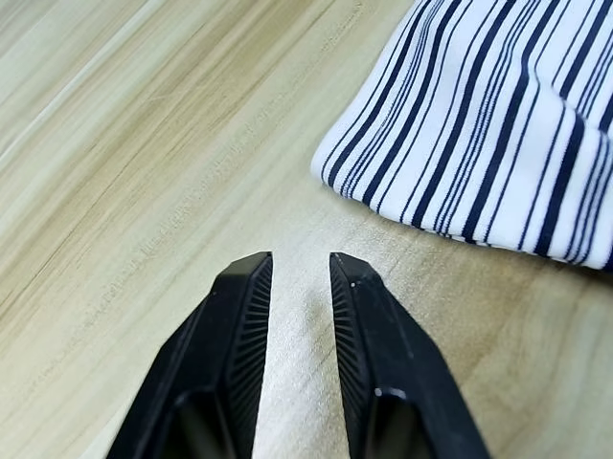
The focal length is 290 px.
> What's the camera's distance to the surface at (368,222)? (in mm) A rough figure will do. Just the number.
134
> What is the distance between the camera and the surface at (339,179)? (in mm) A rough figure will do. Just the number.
141
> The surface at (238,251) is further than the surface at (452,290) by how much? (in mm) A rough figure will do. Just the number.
30
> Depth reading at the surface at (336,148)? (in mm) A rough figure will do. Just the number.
148
